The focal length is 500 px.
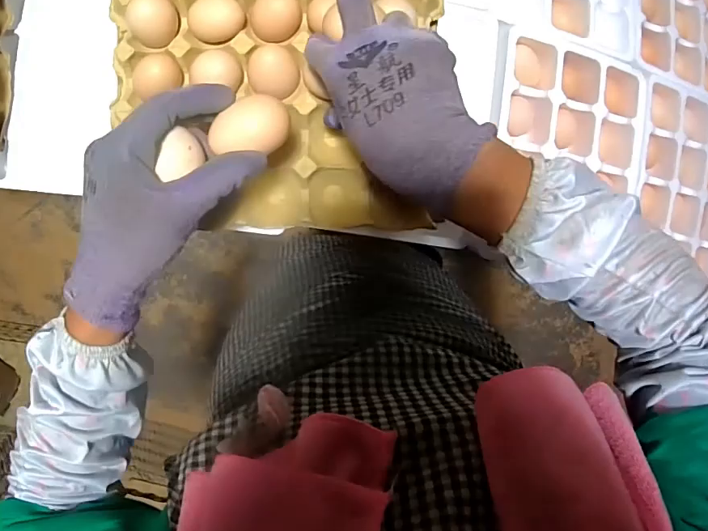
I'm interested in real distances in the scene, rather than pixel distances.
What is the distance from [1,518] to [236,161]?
291 mm

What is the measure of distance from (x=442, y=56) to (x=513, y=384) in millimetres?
187

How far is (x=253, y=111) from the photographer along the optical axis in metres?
0.280

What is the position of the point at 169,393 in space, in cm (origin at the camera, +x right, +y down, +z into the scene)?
(-56.6, 40.9, 144.4)

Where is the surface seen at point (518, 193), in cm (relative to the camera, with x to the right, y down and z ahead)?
(9.3, -3.9, 26.6)

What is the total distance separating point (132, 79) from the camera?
1.139 feet

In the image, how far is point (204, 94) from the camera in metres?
0.259

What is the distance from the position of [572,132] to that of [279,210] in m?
0.338

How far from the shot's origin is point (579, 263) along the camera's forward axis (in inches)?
10.23

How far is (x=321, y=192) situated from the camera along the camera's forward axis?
0.420 meters

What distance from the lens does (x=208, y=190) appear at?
0.267 metres

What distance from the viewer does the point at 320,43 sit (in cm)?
29.7

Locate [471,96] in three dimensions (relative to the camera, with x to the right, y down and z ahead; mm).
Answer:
(121, -164, 463)

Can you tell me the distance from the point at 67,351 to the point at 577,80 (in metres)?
0.556

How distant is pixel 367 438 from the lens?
244mm

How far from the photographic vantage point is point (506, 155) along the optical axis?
0.273 m
